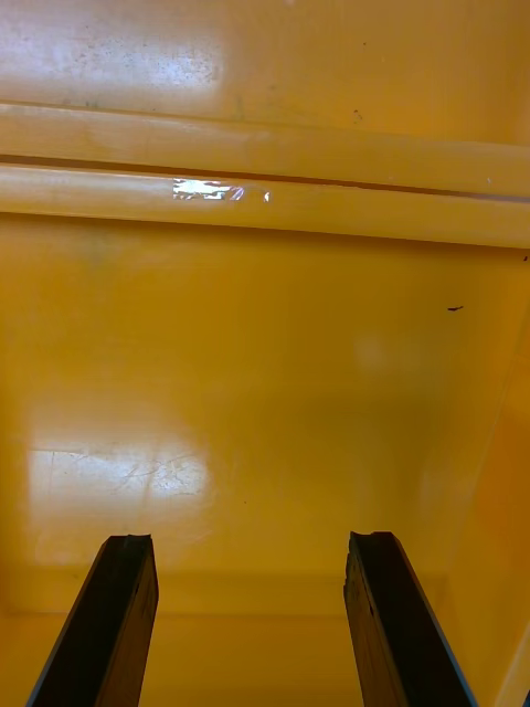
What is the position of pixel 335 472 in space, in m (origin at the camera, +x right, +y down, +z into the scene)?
(0.048, 0.077, 0.257)

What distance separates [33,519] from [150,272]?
0.568 ft

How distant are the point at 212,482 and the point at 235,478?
1.4 centimetres

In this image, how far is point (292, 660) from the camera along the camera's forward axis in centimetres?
27.9

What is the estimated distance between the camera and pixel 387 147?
0.14 metres

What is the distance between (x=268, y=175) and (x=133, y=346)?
123 mm

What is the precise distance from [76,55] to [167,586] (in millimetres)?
300

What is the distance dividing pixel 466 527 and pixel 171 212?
263 mm

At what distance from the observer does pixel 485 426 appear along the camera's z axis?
0.25m

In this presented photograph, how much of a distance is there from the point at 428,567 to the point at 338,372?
0.16 m

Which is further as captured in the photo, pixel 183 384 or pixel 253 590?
pixel 253 590

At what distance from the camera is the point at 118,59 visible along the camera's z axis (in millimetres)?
179

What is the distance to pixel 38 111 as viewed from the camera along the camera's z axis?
0.424 feet

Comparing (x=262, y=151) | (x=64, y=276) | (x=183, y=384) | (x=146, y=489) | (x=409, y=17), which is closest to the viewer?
(x=262, y=151)

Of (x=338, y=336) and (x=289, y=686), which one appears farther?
(x=289, y=686)

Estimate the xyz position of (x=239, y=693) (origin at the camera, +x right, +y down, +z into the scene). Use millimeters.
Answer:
(-9, 214, 262)

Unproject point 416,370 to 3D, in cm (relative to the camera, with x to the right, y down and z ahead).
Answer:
(8.8, 1.5, 23.6)

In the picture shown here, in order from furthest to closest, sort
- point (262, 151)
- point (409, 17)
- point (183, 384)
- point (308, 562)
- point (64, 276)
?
1. point (308, 562)
2. point (183, 384)
3. point (64, 276)
4. point (409, 17)
5. point (262, 151)

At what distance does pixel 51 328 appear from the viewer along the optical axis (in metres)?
0.22

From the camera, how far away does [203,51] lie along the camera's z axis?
0.18 m

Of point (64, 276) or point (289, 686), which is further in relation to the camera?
point (289, 686)

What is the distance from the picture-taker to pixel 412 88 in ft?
0.61

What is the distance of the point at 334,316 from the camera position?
22.3 cm
